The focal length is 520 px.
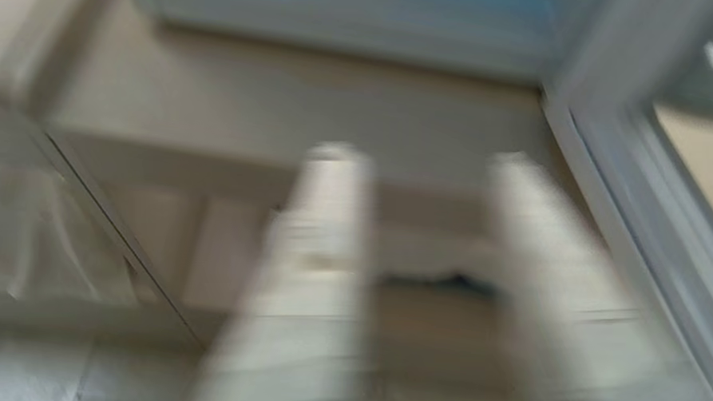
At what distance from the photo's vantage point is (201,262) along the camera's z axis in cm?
88.4

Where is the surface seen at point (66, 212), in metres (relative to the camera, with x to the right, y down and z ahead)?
(-0.416, 0.018, 0.764)

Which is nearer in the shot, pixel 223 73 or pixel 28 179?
pixel 223 73

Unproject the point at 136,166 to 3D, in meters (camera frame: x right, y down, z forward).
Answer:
(-0.188, -0.029, 0.452)

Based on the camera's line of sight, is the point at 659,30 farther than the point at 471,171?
No

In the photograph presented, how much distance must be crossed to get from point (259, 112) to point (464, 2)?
197mm

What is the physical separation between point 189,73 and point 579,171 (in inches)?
12.89

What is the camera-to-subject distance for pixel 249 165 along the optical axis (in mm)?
418

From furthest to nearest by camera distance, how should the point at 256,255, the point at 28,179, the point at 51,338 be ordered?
the point at 51,338, the point at 256,255, the point at 28,179

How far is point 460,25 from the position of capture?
1.398 feet

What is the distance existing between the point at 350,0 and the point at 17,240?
0.676 metres

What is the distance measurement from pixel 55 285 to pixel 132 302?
0.121m

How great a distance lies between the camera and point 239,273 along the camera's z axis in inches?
34.95

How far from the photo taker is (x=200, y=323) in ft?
3.122

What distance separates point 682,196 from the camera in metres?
0.340

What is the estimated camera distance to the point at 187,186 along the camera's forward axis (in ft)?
1.552

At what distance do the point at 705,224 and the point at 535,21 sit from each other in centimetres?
21.5

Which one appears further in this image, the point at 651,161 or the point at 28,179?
the point at 28,179

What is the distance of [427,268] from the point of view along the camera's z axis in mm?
794

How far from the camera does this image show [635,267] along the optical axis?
0.352 meters

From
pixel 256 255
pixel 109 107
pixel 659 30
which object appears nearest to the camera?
pixel 659 30

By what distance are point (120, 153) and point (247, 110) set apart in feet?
0.361

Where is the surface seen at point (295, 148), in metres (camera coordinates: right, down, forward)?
(-0.048, -0.041, 0.416)
